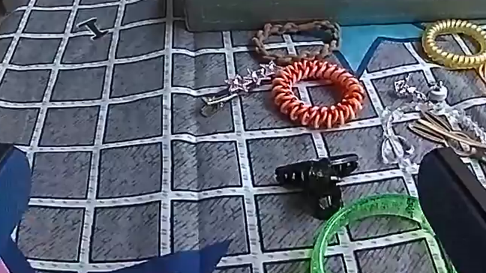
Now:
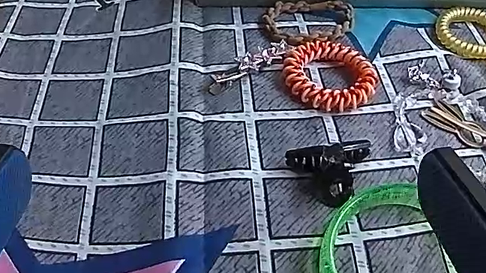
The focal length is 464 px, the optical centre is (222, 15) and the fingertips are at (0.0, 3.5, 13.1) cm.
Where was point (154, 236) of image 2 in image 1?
[150, 253]
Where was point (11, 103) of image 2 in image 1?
[12, 130]
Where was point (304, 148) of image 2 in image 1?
[293, 164]
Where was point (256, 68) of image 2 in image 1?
[246, 89]
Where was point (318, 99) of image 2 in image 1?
[306, 116]
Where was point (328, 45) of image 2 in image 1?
[316, 64]
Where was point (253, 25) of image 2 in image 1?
[242, 48]
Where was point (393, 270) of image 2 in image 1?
out of view
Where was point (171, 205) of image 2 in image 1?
[166, 223]
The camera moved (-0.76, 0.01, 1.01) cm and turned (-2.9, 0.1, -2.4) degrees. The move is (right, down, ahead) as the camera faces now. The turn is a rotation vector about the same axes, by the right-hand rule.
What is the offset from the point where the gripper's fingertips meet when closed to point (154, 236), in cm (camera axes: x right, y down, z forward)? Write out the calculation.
Match in image 1: (150, 253)
Lens distortion: too large to triangulate
Depth ≈ 19.3 cm
Right of the camera ≈ -3.1 cm
Down from the camera ≈ 10.1 cm
Offset = (right, down, depth) - fingertips = (-3.1, 10.1, 19.3) - (0.0, 3.5, 13.1) = (-3.1, 6.6, 6.2) cm
Would closing now pinch that exact spot? no
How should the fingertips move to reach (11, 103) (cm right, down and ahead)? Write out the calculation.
Match in image 1: (12, 130)
Lens distortion: too large to triangulate
Depth ≈ 26.4 cm
Right of the camera ≈ -13.1 cm
Down from the camera ≈ 5.4 cm
Offset = (right, down, depth) - fingertips = (-13.1, 5.4, 26.4) - (0.0, 3.5, 13.1) = (-13.1, 1.9, 13.3) cm
Would closing now pinch that exact spot? no
